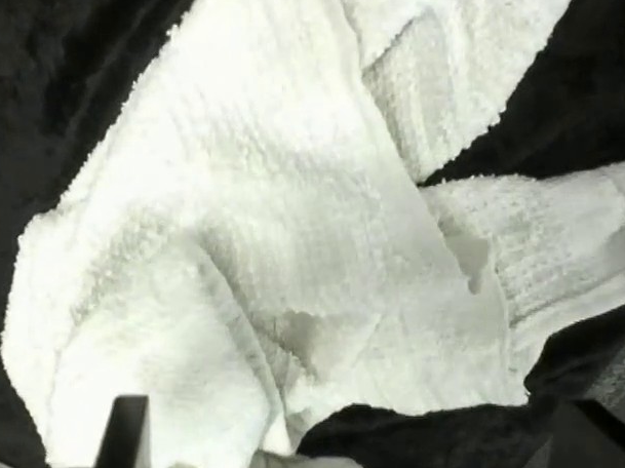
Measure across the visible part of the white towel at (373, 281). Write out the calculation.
Actual span: about 15.6 cm
Edges: (156, 59), (493, 403)
Apparent span = sqrt((493 - 156)^2 + (403 - 59)^2) = 482 px
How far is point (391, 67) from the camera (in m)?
0.223
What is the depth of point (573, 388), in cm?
28.2
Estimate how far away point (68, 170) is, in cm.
26.7
